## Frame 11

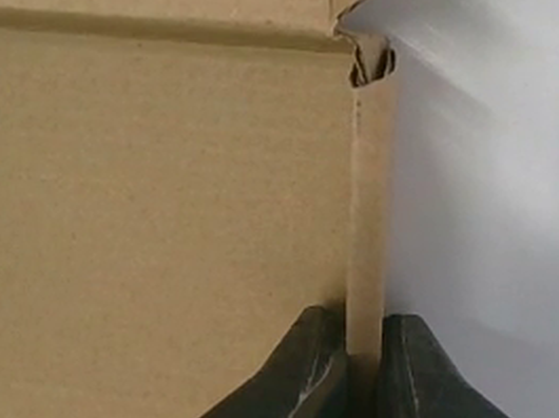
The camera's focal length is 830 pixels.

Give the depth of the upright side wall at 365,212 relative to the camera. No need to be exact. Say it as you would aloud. fourteen centimetres
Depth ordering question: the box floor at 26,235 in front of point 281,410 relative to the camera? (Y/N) N
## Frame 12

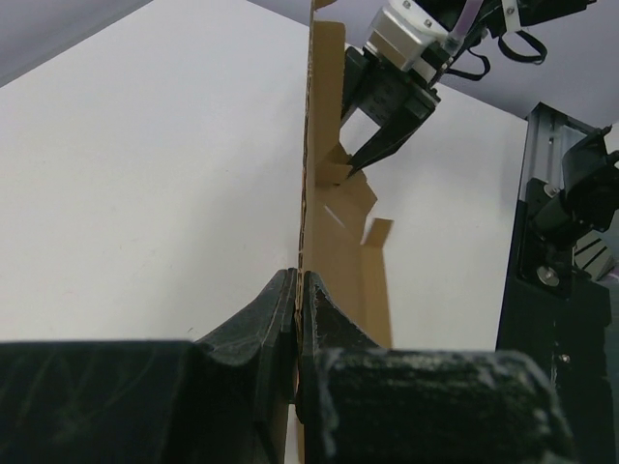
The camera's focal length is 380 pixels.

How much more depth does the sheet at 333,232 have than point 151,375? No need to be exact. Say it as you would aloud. thirty-eight centimetres
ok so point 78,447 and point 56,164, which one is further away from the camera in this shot point 56,164
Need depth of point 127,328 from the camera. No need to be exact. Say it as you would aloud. thirty-six centimetres
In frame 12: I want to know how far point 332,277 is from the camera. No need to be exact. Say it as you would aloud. thirty-eight centimetres
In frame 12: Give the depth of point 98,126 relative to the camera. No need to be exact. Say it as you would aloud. forty-nine centimetres
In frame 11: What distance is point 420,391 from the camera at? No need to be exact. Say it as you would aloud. ten centimetres
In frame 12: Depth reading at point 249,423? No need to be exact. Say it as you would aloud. six centimetres
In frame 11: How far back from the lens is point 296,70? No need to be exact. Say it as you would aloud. fourteen centimetres
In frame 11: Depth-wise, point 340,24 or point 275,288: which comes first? point 340,24
